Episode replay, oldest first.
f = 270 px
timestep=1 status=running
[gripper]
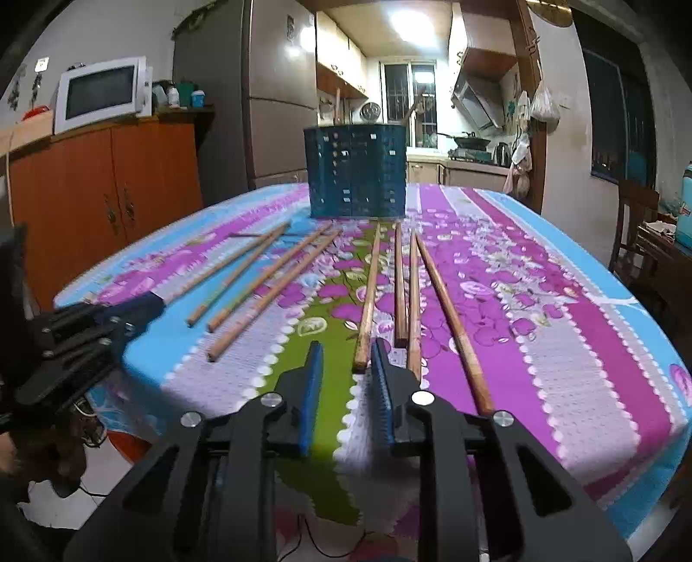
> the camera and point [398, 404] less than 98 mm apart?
Yes.
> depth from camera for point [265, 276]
Approximately 221 mm.
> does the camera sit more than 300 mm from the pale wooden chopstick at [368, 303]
No.
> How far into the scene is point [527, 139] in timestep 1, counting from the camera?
Approximately 1112 mm.
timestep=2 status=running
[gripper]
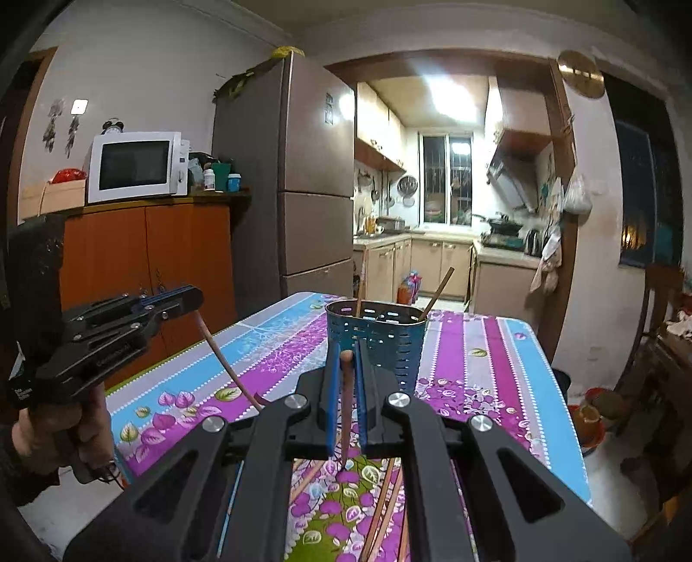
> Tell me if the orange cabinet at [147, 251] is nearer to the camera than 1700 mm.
Yes.
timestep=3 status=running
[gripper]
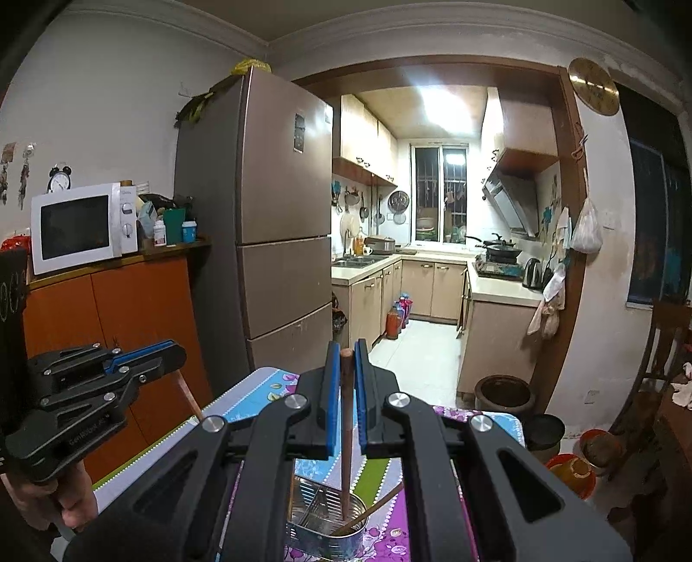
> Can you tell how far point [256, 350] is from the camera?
Approximately 948 mm.
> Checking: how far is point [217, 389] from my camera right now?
Approximately 1140 mm.
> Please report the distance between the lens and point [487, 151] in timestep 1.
Approximately 1953 mm.
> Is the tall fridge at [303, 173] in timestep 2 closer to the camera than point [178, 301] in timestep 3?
No.
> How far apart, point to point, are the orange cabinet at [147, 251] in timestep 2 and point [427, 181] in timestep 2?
Approximately 3536 mm.
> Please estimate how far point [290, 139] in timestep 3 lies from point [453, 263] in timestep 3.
Approximately 2390 mm.
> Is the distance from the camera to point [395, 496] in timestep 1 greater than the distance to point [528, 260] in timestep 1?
No.
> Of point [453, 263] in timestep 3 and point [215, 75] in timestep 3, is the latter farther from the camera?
No.
